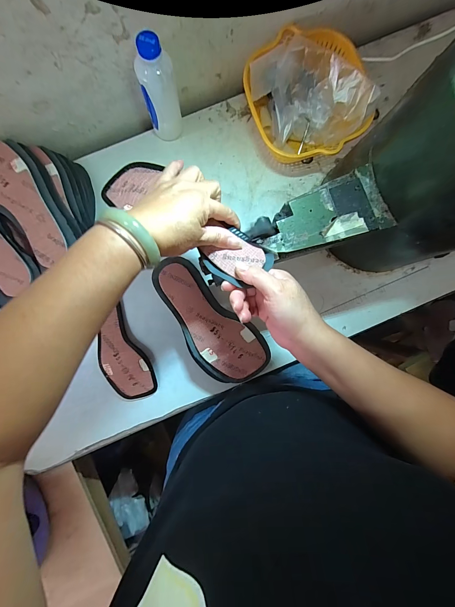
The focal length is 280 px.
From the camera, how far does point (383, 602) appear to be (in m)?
0.248

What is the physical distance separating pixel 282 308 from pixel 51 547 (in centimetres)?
68.4

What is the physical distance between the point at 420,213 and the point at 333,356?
0.199 metres

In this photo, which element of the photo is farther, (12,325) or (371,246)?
(371,246)

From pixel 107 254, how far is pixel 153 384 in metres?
0.344

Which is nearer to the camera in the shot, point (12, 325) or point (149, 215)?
point (12, 325)

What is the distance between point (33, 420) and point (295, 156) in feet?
1.667

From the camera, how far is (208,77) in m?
0.513

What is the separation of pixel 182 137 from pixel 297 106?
0.220 metres

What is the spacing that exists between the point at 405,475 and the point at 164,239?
0.336m

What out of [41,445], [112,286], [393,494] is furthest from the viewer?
[41,445]

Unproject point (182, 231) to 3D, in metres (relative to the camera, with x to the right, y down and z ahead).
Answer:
(-0.046, -0.073, 0.285)

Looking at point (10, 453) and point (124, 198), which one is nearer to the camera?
point (10, 453)

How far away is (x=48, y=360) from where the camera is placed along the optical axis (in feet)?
0.675

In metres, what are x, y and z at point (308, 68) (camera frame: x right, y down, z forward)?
(0.138, -0.399, 0.475)

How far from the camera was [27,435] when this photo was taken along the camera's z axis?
0.212 metres

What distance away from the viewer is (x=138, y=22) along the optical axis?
1.254ft

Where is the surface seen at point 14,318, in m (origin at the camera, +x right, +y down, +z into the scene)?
(-0.153, 0.011, 0.201)

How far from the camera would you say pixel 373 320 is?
21.24 inches

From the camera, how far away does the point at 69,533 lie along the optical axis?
0.578 metres

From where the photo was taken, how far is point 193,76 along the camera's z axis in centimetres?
49.7

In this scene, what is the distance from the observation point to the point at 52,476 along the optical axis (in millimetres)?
576

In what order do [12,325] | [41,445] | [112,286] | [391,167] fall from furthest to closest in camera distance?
[41,445] → [391,167] → [112,286] → [12,325]
